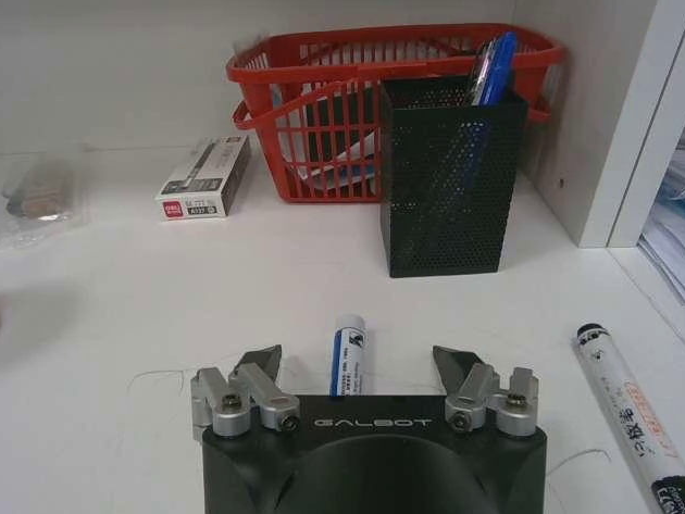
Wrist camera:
Prompt: Can you tell me which is farther away, the black pen cup at (446, 175) or the white marker at (631, 414)?
A. the white marker
B. the black pen cup
Response: B. the black pen cup

Prompt: Length of the straight line joining the black pen cup at (446, 175) and the white marker at (631, 414)?
A. 0.522 meters
B. 0.998 meters
C. 0.273 meters
D. 0.143 meters
Response: D. 0.143 meters

Prompt: How much farther from the viewer is the small box at (202, 175) than the spot at pixel (36, 463)?
A. 0.114 meters
B. 0.066 meters
C. 0.197 meters
Response: C. 0.197 meters

Prompt: How far into the scene is the spot at pixel (536, 35), counting from the camera?
A. 0.033 meters
B. 0.072 meters
C. 0.158 meters
D. 0.345 meters
Response: D. 0.345 meters

Prompt: What's the range from the camera to the spot at pixel (48, 410)?
A. 0.520 meters
B. 0.329 meters
C. 0.132 meters
D. 0.209 meters
Response: D. 0.209 meters

Prompt: Which is closer to the camera if you compare the spot at pixel (577, 358) and the spot at pixel (413, 104)?
A. the spot at pixel (413, 104)
B. the spot at pixel (577, 358)
Response: B. the spot at pixel (577, 358)

